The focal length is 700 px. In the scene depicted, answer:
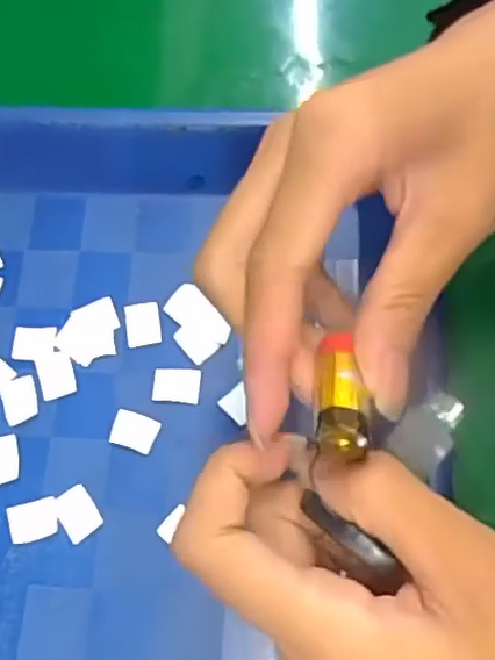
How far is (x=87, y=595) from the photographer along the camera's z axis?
0.947 feet

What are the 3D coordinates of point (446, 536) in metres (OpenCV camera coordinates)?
(0.051, 0.053, 0.185)

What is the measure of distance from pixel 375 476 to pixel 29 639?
0.178m

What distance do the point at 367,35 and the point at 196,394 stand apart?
0.221 m

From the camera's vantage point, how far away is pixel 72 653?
283 mm

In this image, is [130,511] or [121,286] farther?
[121,286]

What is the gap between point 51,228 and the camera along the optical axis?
1.140 ft

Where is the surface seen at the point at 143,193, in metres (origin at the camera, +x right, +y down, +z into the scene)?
(-0.053, -0.070, 0.348)

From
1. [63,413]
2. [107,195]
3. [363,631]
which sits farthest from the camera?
[107,195]

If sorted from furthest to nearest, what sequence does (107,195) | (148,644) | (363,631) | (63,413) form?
1. (107,195)
2. (63,413)
3. (148,644)
4. (363,631)

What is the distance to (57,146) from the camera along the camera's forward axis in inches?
13.20

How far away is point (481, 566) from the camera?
7.17 inches

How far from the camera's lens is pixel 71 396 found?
0.316m

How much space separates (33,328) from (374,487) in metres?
0.198

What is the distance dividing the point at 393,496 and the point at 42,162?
0.799ft

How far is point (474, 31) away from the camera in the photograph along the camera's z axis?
0.705 feet

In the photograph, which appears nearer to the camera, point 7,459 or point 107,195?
point 7,459

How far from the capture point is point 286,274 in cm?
18.5

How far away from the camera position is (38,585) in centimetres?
29.1

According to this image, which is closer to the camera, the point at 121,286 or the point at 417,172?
the point at 417,172

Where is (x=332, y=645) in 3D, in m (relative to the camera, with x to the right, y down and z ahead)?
(0.020, 0.076, 0.173)

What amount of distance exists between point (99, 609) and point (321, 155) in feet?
0.682

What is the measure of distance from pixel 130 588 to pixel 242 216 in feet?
0.566
